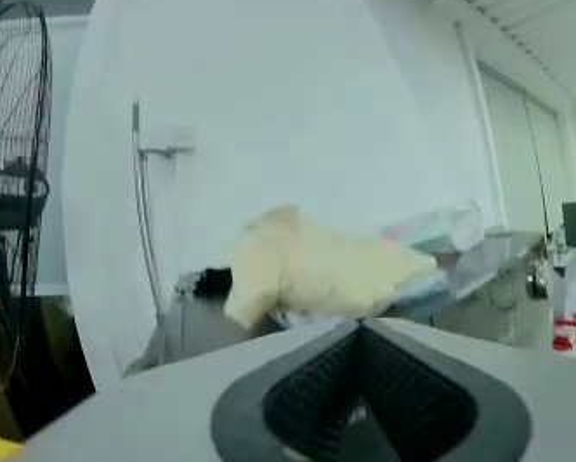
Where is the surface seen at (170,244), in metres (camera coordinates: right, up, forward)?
(-0.368, -0.045, 0.829)

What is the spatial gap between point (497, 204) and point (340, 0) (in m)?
1.687

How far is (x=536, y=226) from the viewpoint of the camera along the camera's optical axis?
2177mm

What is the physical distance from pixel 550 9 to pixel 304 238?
312.1cm

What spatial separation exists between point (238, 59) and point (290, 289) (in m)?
0.985

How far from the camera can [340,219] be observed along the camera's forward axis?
1.042 metres

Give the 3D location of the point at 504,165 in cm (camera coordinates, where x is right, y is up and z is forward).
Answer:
(198.0, 56.8, 184.6)

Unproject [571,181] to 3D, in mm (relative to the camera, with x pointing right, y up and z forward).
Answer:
(4754, 698, 2777)

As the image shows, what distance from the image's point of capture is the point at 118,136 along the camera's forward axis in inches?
29.82

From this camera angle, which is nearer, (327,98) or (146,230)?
(146,230)

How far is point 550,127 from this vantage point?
2.639 metres

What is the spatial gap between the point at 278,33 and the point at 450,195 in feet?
4.069

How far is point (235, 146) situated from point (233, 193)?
0.163 metres

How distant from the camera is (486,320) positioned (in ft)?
0.743

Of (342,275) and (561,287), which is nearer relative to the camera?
(342,275)

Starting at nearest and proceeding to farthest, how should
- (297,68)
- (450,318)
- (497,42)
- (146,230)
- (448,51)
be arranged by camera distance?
(450,318) → (146,230) → (297,68) → (448,51) → (497,42)

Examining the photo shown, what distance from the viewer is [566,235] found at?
1.652 meters

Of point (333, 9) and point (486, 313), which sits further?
point (333, 9)

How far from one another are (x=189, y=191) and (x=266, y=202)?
0.844 feet

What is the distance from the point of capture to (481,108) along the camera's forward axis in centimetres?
144.9

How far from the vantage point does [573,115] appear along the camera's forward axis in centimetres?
274.4

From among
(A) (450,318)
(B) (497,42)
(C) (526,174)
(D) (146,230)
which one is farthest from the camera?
(C) (526,174)

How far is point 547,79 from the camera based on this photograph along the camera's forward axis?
2.122 meters
